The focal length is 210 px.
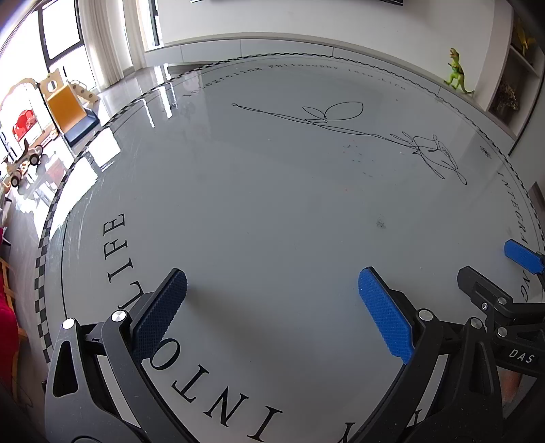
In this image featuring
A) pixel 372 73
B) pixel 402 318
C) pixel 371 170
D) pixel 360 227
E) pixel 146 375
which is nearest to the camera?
pixel 146 375

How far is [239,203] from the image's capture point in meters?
0.142

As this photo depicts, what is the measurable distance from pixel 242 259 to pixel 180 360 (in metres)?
0.069

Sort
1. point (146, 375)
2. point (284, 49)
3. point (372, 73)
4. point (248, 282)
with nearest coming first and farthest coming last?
point (146, 375) < point (248, 282) < point (372, 73) < point (284, 49)

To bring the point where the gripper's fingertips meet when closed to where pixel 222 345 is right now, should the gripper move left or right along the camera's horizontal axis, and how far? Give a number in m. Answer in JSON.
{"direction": "left", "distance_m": 0.026}

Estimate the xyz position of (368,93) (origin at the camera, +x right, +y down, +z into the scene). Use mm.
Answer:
(152, -200, 270)

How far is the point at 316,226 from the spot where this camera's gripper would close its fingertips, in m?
0.040

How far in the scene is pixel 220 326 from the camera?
97 mm

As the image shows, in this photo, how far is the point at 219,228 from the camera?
13.1cm

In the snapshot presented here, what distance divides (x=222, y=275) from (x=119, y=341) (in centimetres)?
7.1

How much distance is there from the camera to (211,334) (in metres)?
0.094

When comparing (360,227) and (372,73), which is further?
(372,73)

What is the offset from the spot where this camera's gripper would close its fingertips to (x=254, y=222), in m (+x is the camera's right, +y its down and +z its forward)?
(-0.012, -0.032, 0.003)

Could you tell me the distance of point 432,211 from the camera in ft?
0.456

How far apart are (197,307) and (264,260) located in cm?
4.7

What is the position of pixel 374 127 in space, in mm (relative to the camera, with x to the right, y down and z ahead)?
(115, -104, 205)

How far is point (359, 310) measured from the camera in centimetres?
10.1

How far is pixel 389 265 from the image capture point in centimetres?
11.5

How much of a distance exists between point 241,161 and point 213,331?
12.7 centimetres

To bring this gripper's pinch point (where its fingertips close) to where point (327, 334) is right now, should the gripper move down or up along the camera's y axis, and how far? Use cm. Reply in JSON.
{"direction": "down", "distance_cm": 2.5}

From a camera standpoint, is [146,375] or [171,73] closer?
[146,375]

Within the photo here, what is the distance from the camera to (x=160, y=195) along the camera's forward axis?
5.78 inches

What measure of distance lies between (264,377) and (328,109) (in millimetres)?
260

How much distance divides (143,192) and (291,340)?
6.08 inches

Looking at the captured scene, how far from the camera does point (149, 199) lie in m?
0.144

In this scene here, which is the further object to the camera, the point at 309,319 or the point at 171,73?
the point at 171,73

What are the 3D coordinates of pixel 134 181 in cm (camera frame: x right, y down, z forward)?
(-12.5, -3.3, 15.7)
